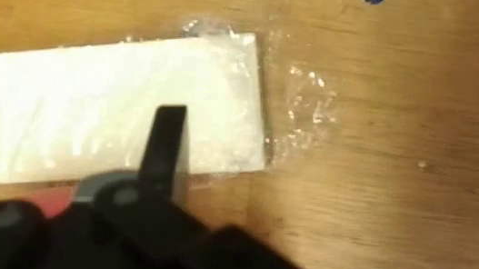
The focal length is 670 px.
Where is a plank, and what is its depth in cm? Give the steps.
Pixel: (32, 114)
Edges: (6, 53), (13, 181)
Apparent span = √((13 − 6)² + (181 − 53)²) = 128 px
True span ≈ 5.1 cm
Distance = focal length × true span / apparent span = 670 × 5.1 / 128 = 26.7 cm
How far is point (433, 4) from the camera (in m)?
0.251
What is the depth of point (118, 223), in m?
0.108
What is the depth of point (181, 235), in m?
0.098
